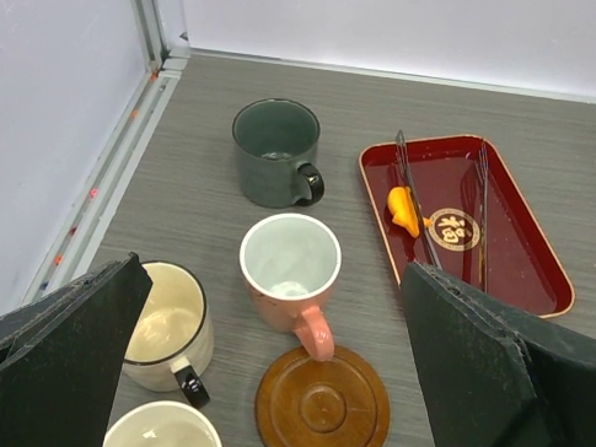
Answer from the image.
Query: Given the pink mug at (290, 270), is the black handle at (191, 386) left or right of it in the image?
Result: Left.
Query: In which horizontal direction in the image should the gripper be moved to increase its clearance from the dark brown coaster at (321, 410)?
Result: Left.
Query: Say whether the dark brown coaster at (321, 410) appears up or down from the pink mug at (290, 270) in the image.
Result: Down.
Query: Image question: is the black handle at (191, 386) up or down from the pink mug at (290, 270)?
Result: Down.
